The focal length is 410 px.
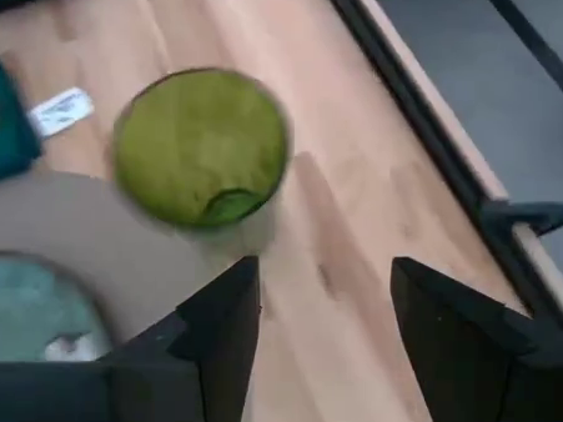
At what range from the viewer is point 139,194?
18.9cm

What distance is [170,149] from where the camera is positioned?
7.86 inches

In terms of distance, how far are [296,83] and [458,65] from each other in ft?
3.78

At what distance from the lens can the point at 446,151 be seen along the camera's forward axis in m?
0.36

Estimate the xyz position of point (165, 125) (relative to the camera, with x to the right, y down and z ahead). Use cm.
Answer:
(-5.7, -4.2, 20.0)

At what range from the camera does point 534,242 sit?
33.3 centimetres

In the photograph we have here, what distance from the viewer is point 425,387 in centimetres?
8.7

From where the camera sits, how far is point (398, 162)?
0.36 m

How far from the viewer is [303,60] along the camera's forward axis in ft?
1.31

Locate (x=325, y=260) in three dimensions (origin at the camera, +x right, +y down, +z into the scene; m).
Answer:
(0.037, 0.041, 0.339)

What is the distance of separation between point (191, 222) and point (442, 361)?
0.14 meters

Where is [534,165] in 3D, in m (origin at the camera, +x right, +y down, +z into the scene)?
(0.781, -0.140, 1.214)

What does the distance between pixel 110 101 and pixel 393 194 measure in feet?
0.92

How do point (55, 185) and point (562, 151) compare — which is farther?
point (562, 151)

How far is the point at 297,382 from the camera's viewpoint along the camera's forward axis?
0.31 metres

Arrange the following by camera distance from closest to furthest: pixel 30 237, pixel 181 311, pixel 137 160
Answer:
pixel 181 311
pixel 137 160
pixel 30 237

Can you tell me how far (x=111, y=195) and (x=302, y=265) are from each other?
7.04 inches

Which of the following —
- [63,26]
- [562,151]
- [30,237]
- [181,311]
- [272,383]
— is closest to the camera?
[181,311]

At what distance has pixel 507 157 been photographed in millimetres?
1223

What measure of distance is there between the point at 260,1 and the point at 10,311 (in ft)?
1.21

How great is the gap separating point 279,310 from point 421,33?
1.33 metres

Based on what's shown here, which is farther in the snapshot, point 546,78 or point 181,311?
point 546,78

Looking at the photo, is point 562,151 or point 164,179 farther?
point 562,151
